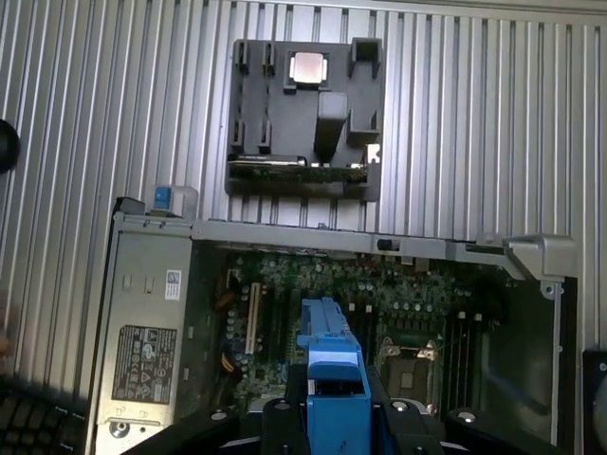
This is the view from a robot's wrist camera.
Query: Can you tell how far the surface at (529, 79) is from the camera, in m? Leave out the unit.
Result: 0.516
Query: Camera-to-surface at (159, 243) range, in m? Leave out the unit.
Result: 0.328
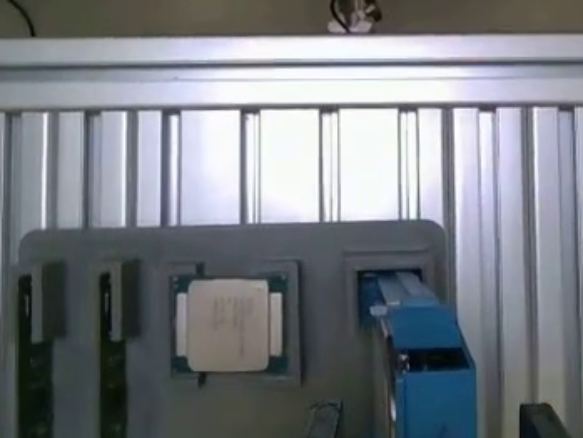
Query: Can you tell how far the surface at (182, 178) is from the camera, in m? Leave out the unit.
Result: 0.334
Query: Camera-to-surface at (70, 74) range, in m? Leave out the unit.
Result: 0.342
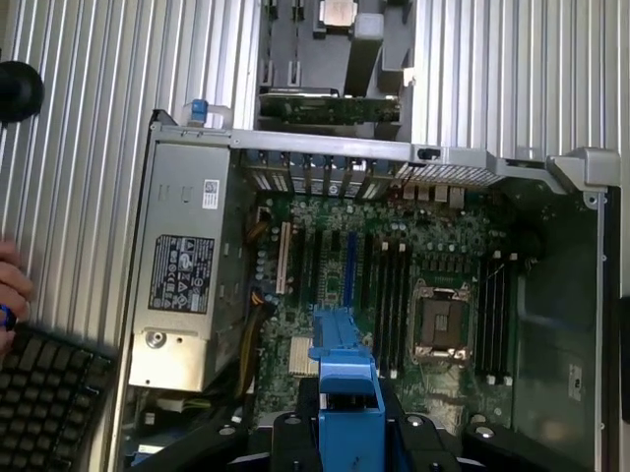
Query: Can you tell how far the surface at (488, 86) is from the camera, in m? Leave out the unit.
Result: 0.514
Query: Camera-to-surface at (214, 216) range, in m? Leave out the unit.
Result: 0.333
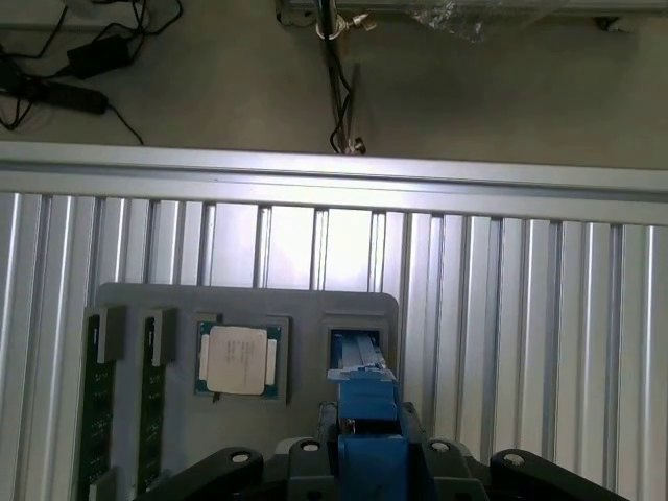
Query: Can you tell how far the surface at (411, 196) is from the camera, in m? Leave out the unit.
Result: 0.281
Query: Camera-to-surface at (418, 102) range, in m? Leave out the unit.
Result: 1.120
